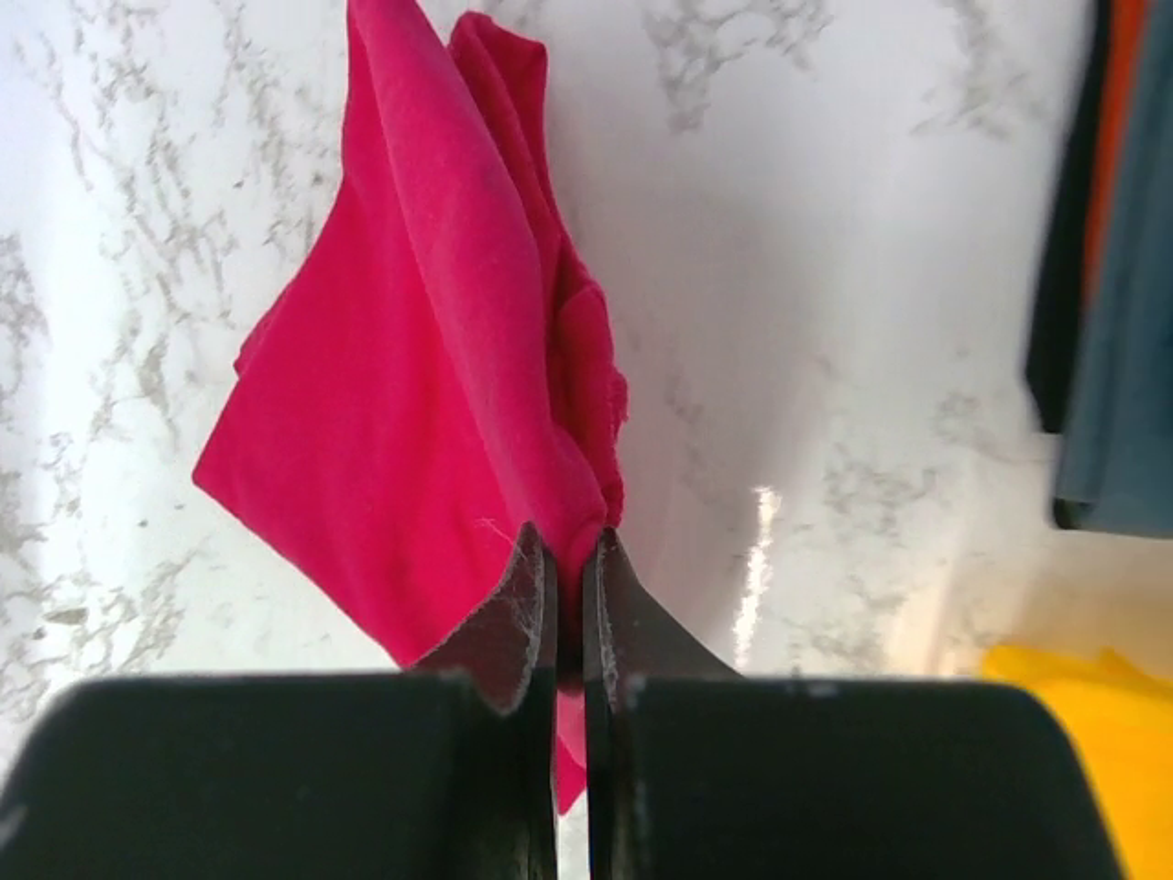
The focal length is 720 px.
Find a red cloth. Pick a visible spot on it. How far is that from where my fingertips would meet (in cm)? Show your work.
Where the fingertips would meet: pixel (574, 542), depth ≈ 14.9 cm
Red cloth: pixel (429, 398), depth ≈ 28.3 cm
Forward = object depth − fingertip depth = 28.3 − 14.9 = 13.4 cm
Right of the fingertips ≈ -5.9 cm
Down from the fingertips ≈ -3.8 cm
Straight-line distance = √(forward² + right² + down²) = √(13.4² + (-5.9)² + (-3.8)²) = 15.1 cm
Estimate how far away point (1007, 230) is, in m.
0.259
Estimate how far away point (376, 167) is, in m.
0.276
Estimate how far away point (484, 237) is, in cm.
16.3
